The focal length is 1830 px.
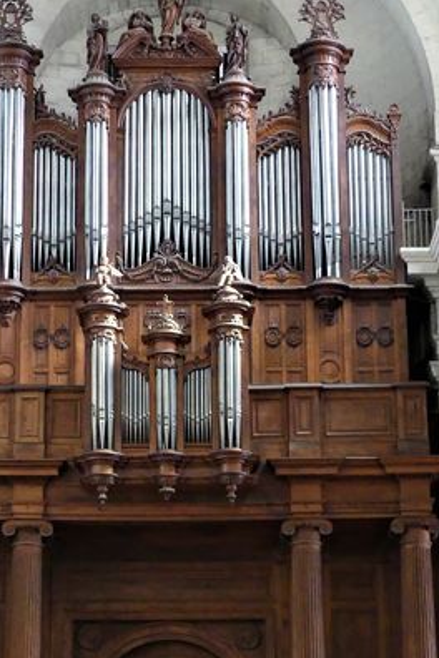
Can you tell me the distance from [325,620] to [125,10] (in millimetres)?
9691

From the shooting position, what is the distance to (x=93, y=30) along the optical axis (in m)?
23.3

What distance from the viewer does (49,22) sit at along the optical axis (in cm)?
2553

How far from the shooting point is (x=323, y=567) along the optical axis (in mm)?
22093

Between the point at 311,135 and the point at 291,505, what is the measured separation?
478 cm

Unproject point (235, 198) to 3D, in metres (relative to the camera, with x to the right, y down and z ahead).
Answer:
(0.19, -1.61, 22.62)

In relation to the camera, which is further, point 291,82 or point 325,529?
point 291,82

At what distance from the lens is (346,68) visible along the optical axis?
2530 centimetres

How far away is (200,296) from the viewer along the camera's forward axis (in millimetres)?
22479

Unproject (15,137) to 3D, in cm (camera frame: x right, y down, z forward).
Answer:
(-254, -239, 2284)

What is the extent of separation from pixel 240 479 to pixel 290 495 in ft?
2.49

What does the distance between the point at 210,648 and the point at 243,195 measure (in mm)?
5575

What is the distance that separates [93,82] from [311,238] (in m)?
3.35

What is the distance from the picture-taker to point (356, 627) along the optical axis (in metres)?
21.9

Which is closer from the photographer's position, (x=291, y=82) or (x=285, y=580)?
(x=285, y=580)

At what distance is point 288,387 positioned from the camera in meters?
21.8

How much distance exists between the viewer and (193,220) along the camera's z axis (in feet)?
74.6

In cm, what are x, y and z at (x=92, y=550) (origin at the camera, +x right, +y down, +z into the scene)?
(-156, 272, 2230)

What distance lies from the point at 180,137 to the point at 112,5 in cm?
414

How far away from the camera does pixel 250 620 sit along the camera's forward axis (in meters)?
22.2
